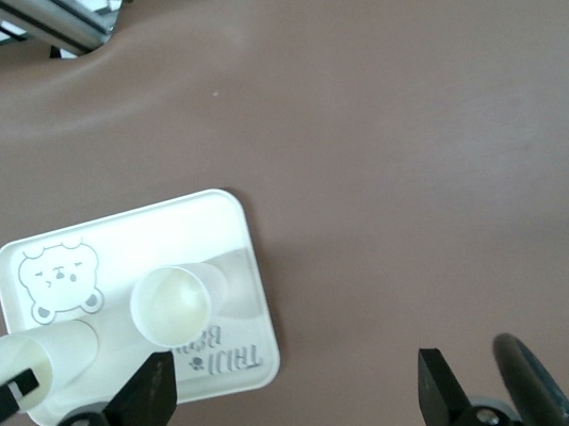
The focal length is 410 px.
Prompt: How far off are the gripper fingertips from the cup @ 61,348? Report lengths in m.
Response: 0.359 m

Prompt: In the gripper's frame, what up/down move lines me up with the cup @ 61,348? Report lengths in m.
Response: 0.110 m down

